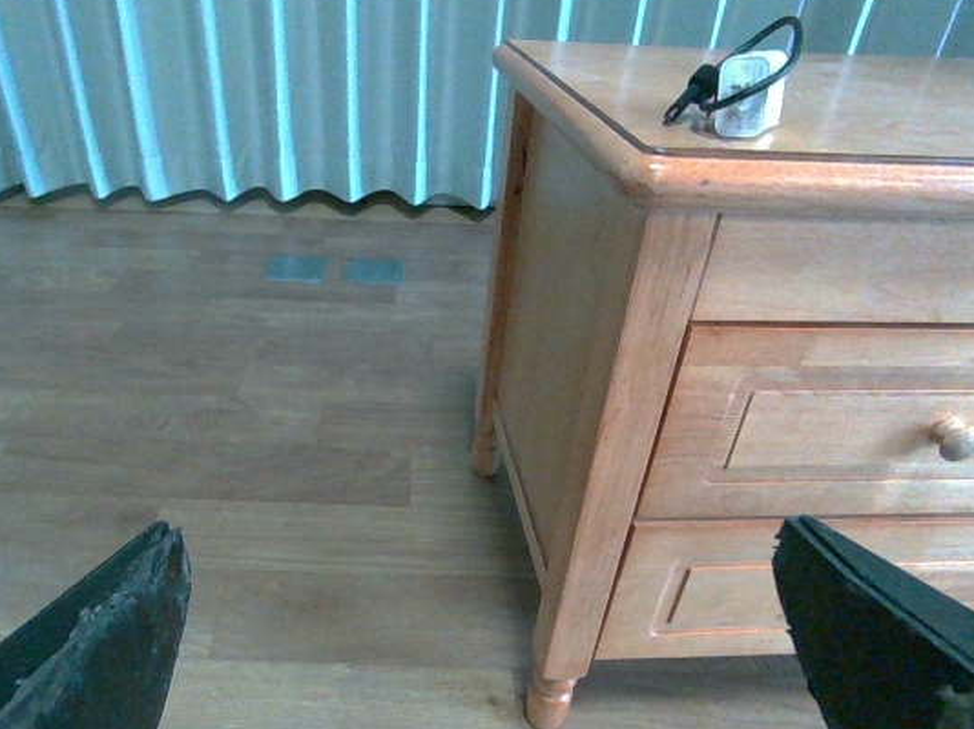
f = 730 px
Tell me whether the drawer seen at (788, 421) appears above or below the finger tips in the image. above
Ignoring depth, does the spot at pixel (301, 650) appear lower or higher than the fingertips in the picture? lower
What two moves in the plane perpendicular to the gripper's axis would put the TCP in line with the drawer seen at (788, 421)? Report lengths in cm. 23.3 cm right, then 17.0 cm down
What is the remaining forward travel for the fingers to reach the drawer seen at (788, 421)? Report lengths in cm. 31.2 cm
